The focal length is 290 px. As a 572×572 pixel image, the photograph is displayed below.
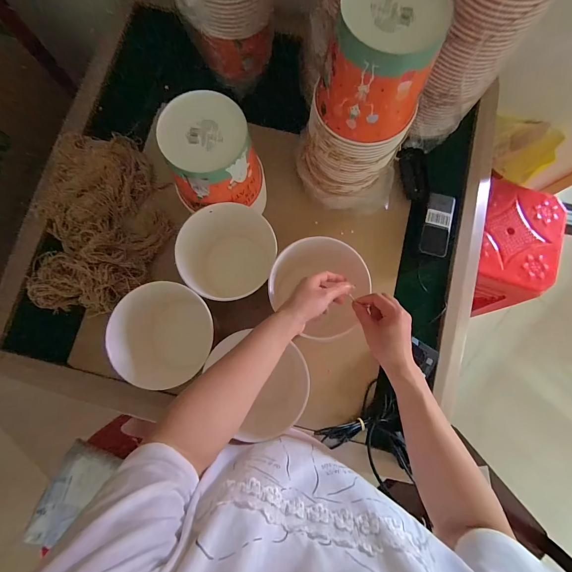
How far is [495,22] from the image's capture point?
0.420 meters

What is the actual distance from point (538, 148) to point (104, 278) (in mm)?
1202

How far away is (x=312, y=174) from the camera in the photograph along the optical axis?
599 millimetres

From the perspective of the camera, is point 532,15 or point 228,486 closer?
point 228,486

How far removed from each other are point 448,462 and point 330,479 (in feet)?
0.497

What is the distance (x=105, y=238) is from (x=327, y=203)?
1.457 ft

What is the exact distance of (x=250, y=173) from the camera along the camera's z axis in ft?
1.571

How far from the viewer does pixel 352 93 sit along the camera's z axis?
1.253 ft

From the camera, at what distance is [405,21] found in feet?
1.132

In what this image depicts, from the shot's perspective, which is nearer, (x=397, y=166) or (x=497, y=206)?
(x=397, y=166)

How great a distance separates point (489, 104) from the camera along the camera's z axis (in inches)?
26.05

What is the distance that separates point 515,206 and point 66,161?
3.555ft

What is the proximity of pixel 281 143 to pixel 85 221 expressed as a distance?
0.471 metres

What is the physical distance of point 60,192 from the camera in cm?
58.8

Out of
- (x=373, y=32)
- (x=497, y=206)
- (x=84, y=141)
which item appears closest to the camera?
(x=373, y=32)

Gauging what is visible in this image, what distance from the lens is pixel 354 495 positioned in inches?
11.70

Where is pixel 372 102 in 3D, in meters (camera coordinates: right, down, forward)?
(0.114, -0.240, 0.386)

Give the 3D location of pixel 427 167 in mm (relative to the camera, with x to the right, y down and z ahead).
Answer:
(314, -263, 655)

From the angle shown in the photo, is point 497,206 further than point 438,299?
Yes

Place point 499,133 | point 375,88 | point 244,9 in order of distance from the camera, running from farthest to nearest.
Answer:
point 499,133 > point 244,9 > point 375,88

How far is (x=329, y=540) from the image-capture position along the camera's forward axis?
0.809ft

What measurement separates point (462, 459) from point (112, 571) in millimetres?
371

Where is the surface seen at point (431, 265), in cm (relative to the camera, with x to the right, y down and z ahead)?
(29.5, -4.2, 59.5)
